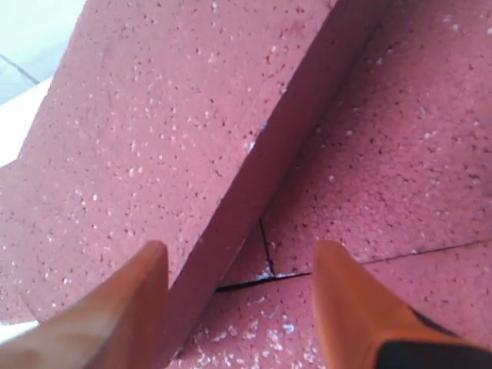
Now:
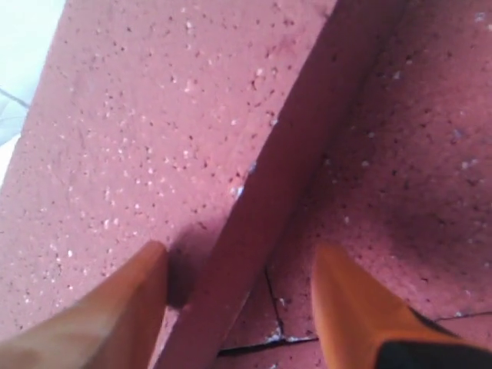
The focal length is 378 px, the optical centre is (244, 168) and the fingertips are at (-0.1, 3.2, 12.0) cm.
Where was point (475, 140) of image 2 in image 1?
[436, 116]
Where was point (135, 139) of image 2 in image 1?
[161, 100]
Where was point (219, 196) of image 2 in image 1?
[234, 149]
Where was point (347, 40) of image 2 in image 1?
[344, 28]
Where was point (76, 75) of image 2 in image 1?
[106, 42]
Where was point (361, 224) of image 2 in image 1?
[343, 181]
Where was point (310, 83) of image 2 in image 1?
[313, 61]
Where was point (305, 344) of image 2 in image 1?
[291, 279]
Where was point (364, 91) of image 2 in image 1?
[352, 72]
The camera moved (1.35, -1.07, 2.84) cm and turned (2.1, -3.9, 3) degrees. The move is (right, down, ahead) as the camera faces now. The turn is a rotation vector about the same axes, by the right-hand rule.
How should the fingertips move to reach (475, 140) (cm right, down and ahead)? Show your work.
Match in image 1: (436, 116)
Lens distortion: small, but the shift is too small to rely on once the turn is undone
Depth by eye ~ 12.3 cm
Right of the camera = (x - centre x) * depth / focal length = (475 - 244) * 12.3 / 378 = 7.5 cm
Down from the camera = (y - centre y) * depth / focal length = (140 - 168) * 12.3 / 378 = -0.9 cm
Offset = (right, down, depth) - fingertips = (7.5, -0.9, 12.3) - (-0.1, 3.2, 12.0) = (7.6, -4.1, 0.3) cm
Would closing now pinch that exact spot? no
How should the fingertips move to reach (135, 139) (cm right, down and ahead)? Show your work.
Match in image 1: (161, 100)
Lens distortion: small
Corrected for the turn = (161, 100) rotated by (-2.1, 3.9, -3) degrees = (185, 119)
Parallax in x = 185 - 135 = 50 px
Pixels from centre = 185 - 244 = -59 px
Depth = (focal length * move right - pixels from centre * move ahead) / parallax = (378 * 1.35 - (-59) * 2.84) / 50 = (510.3 - (-167.56)) / 50 = 677.86 / 50 = 13.6 cm
Right of the camera = (x - centre x) * depth / focal length = (135 - 244) * 13.6 / 378 = -3.9 cm
Down from the camera = (y - centre y) * depth / focal length = (139 - 168) * 13.6 / 378 = -1.0 cm
Offset = (right, down, depth) - fingertips = (-3.9, -1.0, 13.6) - (-0.1, 3.2, 12.0) = (-3.8, -4.2, 1.6) cm
Would closing now pinch that exact spot? no
